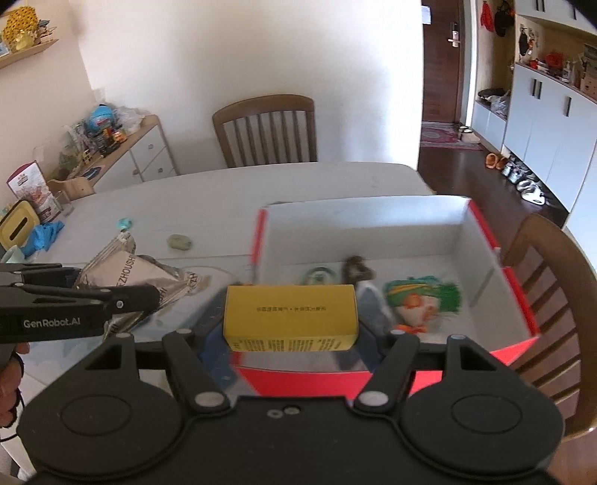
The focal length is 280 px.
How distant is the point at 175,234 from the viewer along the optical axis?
0.52 m

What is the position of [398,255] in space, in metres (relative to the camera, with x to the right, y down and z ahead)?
(0.156, 0.000, 0.390)

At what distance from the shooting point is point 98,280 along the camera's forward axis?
16.9 centimetres

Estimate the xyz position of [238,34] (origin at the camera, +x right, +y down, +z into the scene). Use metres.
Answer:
(-0.229, -0.932, 0.883)

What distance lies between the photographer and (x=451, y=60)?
1964mm

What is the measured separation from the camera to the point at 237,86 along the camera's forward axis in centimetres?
106.4

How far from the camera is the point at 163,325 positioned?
0.37 m

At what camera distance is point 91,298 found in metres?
0.13

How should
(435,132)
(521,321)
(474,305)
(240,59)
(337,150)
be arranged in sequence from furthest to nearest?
(435,132)
(337,150)
(240,59)
(474,305)
(521,321)

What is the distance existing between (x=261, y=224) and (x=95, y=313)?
0.23 metres

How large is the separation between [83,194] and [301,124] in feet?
3.08

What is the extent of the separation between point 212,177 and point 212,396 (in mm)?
657

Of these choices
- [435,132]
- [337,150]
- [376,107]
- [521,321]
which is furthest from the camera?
[435,132]

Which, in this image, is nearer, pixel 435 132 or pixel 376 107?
pixel 376 107

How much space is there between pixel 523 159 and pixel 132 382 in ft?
8.52

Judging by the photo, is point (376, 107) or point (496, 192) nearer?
point (376, 107)

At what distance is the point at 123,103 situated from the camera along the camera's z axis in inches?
42.30

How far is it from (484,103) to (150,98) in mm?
2815

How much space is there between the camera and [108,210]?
64.0 cm

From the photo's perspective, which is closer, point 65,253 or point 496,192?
point 65,253

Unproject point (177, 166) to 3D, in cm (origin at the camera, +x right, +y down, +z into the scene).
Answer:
(-63.1, -48.0, 136.6)

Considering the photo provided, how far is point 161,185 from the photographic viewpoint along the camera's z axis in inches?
26.41

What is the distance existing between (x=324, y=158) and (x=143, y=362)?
136.4 centimetres
